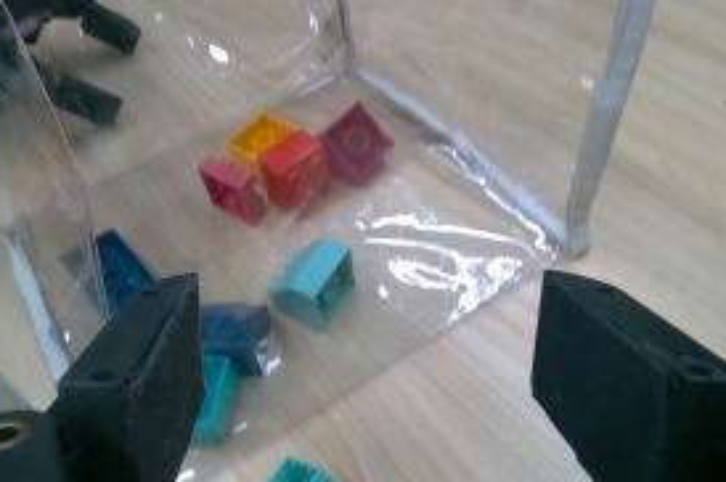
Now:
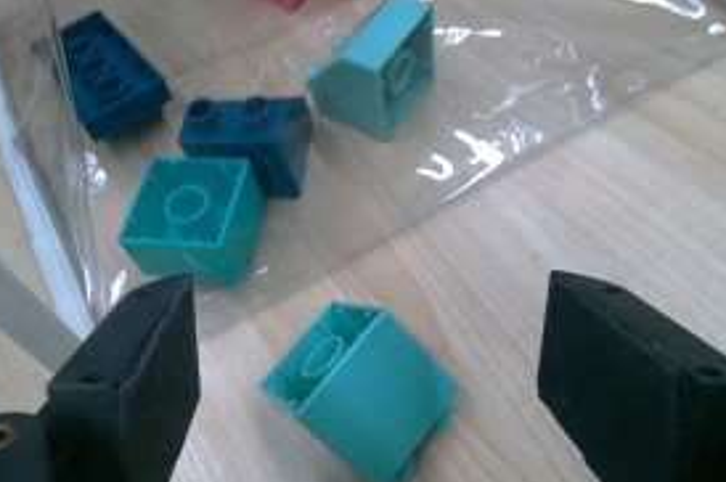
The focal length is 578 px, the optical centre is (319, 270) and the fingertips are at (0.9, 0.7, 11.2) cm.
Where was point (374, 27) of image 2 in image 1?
[314, 263]
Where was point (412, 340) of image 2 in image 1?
out of view
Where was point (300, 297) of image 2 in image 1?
[265, 452]
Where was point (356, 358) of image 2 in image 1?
out of view
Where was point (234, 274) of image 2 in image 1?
[219, 437]
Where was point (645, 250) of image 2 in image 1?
[493, 413]
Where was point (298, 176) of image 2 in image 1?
[262, 361]
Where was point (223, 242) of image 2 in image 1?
[213, 418]
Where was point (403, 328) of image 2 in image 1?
[332, 481]
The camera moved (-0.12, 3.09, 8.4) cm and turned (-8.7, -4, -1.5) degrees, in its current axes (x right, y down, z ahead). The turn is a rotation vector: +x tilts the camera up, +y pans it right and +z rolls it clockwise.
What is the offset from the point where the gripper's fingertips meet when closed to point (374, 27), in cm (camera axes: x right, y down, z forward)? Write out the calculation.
In image 1: (314, 263)
Lens distortion: small
Without the rotation = (314, 263) rotated by (8.7, 4, 1.5) degrees = (356, 175)
Disparity in y = 175 - 27 = 148 px
Pixels from centre = 175 - 270 = -95 px
Depth = (focal length × move down - pixels from centre × move ahead) / disparity = (578 × 3.09 - (-95) × 8.4) / 148 = (1786.02 - (-798)) / 148 = 2584.02 / 148 = 17.5 cm
Right of the camera = (x - centre x) × depth / focal length = (374 - 319) × 17.5 / 578 = 1.7 cm
Down from the camera = (y - centre y) × depth / focal length = (27 - 270) × 17.5 / 578 = -7.4 cm
From the fingertips = (right, down, depth) - fingertips = (1.7, -7.4, 17.5) - (0.9, 0.7, 11.2) = (0.8, -8.1, 6.3) cm
If I closed now, would that point be between the fingertips? no
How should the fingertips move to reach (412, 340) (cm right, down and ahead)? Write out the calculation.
In image 1: out of view, so can't triangulate
Depth ≈ 13.2 cm
Right of the camera = (x - centre x) × depth / focal length = (412 - 319) × 13.2 / 578 = 2.1 cm
Down from the camera = (y - centre y) × depth / focal length = (340 - 270) × 13.2 / 578 = 1.6 cm
From the fingertips = (right, down, depth) - fingertips = (2.1, 1.6, 13.2) - (0.9, 0.7, 11.2) = (1.2, 0.9, 2.0) cm
If I closed now, would that point be between the fingertips? no
